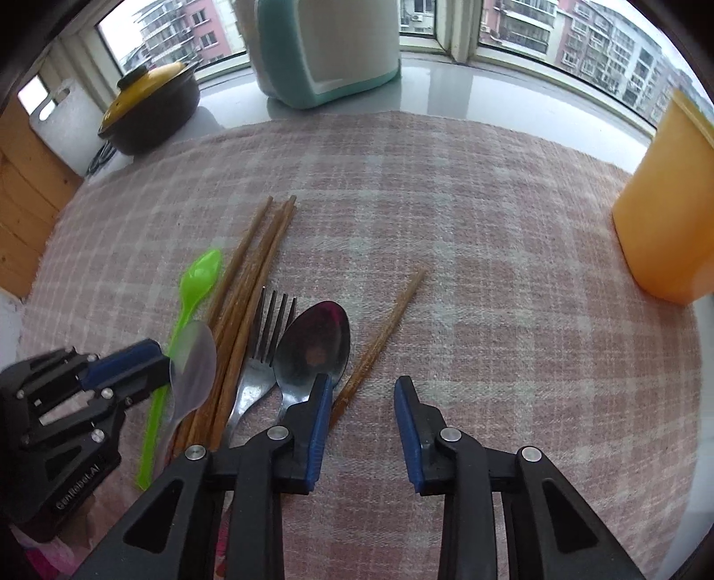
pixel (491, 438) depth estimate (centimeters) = 11.3
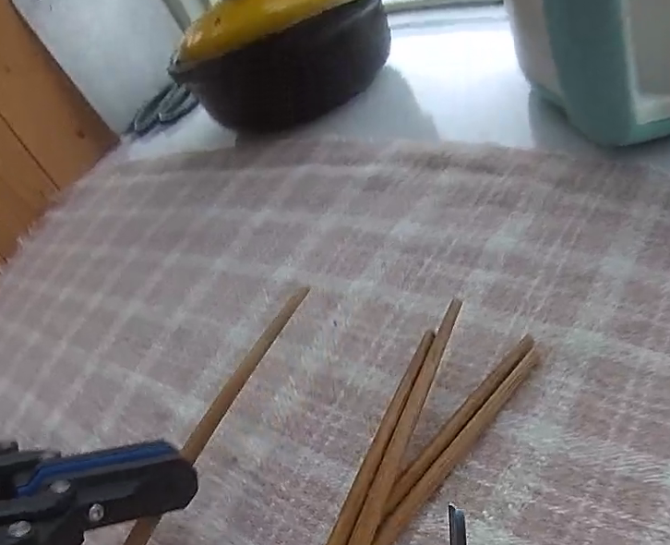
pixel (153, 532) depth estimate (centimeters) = 20.3
